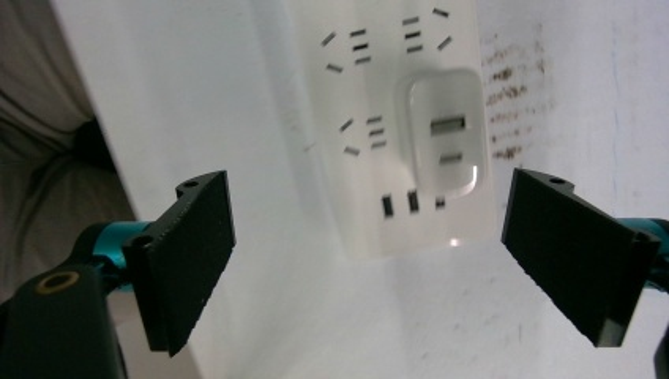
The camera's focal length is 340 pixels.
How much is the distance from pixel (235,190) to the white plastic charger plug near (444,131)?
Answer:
That's roughly 13.0 centimetres.
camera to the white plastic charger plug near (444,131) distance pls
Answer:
Its depth is about 17.5 centimetres.
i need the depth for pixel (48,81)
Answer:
It's roughly 34.2 centimetres from the lens.
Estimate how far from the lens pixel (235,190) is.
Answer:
Its depth is about 21.9 centimetres.
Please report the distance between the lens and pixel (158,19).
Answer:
Close to 19.1 centimetres.
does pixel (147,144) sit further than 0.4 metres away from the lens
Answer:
Nope
